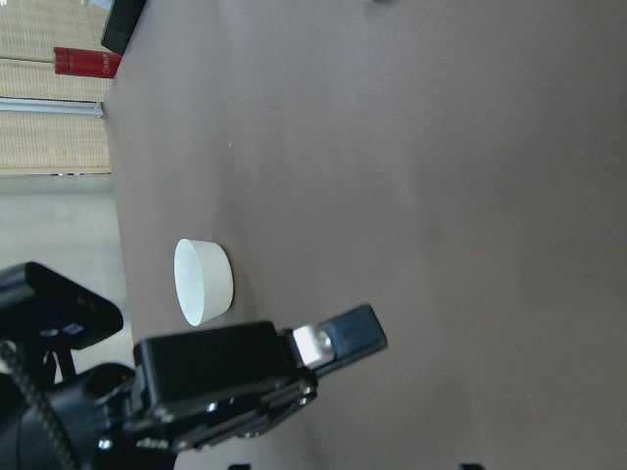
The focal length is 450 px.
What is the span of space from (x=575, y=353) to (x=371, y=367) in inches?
6.75

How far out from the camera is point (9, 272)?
0.706 ft

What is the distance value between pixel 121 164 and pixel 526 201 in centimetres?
107.3

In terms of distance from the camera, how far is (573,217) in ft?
0.734

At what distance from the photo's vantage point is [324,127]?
392 millimetres

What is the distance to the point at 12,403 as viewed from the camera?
0.659 feet

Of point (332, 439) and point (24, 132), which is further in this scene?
point (24, 132)

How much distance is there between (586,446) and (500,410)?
50mm

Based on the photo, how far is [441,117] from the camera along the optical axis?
0.286 metres

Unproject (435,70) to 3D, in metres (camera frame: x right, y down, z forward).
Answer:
(0.076, -0.103, 0.286)

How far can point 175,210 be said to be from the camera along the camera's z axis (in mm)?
780

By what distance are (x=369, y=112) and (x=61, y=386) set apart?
0.263 meters

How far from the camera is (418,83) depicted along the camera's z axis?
0.298 m

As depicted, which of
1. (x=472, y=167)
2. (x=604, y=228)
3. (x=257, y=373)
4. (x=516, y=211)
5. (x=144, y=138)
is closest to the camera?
(x=257, y=373)

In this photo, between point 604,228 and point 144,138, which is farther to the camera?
point 144,138

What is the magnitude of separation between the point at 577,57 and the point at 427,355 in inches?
7.98

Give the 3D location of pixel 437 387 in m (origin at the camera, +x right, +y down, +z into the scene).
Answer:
(0.084, 0.106, 0.312)

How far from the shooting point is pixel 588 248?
0.720ft

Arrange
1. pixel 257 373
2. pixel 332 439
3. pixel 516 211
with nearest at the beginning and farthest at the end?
pixel 257 373 → pixel 516 211 → pixel 332 439

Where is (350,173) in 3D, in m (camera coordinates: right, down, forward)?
(0.029, -0.049, 0.368)

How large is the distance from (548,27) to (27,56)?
1.849 metres

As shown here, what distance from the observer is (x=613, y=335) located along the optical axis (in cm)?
21.3

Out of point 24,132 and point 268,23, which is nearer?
point 268,23
